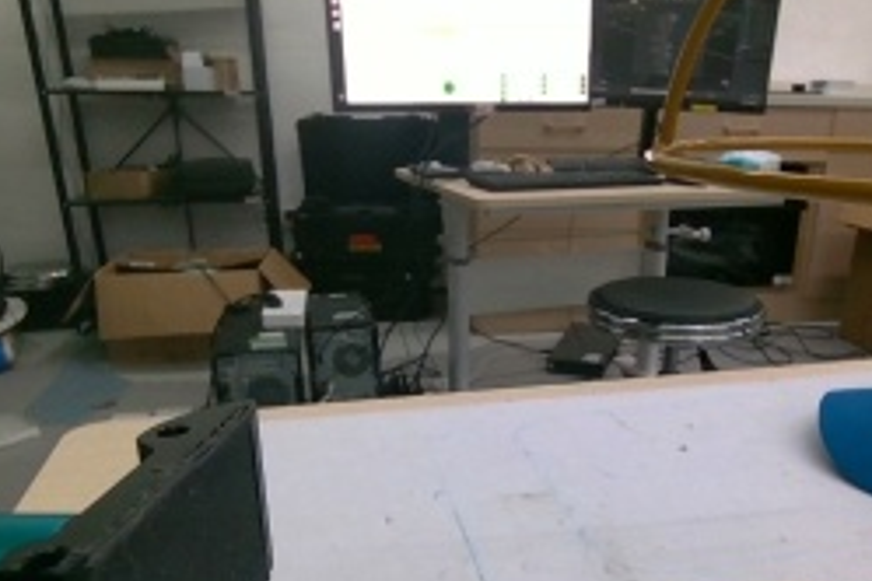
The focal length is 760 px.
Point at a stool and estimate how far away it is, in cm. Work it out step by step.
Pixel: (674, 313)
Edge pixels: (600, 325), (758, 325)
Apparent span = 758 - 600 = 158 px
Real span ≈ 27.4 cm
Depth = focal length · real span / apparent span = 760 · 27.4 / 158 = 131.8 cm
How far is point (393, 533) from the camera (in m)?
0.351
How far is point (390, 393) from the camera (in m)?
2.168
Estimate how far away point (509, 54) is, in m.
1.753
